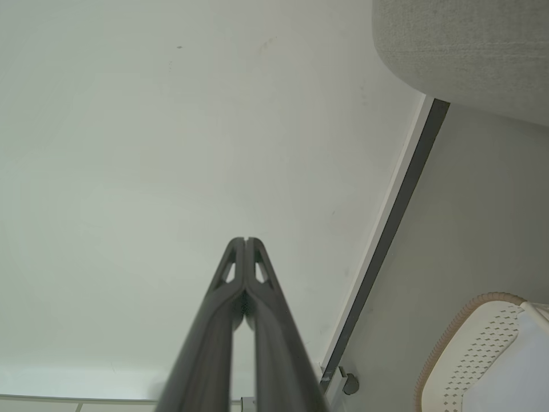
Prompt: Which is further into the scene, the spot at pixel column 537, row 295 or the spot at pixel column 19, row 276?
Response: spot at pixel column 19, row 276

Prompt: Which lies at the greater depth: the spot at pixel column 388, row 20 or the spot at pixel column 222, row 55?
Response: spot at pixel column 222, row 55

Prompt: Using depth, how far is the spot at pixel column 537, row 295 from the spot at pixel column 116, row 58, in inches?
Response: 33.2

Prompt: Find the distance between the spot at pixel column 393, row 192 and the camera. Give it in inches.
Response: 28.8

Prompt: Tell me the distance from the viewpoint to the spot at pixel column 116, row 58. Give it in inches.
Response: 20.7

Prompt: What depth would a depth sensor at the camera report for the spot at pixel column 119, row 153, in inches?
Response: 23.8

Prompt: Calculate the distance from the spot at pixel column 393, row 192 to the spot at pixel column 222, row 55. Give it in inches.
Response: 19.9

